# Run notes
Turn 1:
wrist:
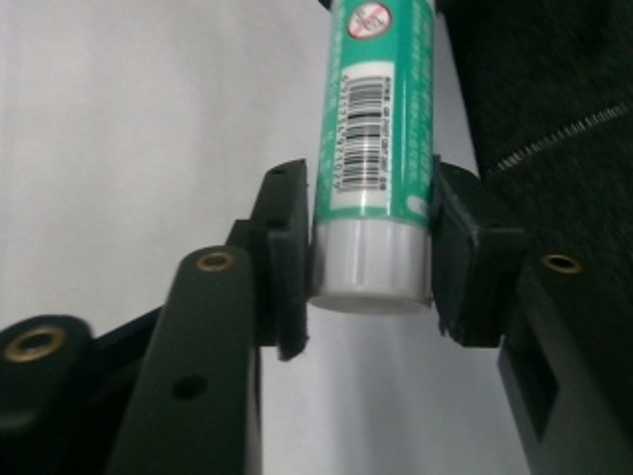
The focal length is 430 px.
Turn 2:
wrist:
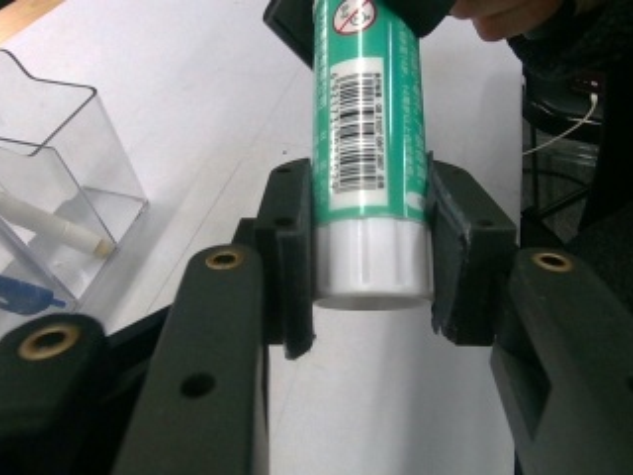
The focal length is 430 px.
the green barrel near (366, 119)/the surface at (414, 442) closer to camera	the green barrel near (366, 119)
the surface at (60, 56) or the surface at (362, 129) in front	the surface at (362, 129)
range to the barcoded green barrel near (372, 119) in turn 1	3.7 inches
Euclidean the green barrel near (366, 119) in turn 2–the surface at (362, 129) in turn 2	0.1 inches
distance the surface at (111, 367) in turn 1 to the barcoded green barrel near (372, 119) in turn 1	2.8 inches
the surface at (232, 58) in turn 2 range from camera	16.1 inches
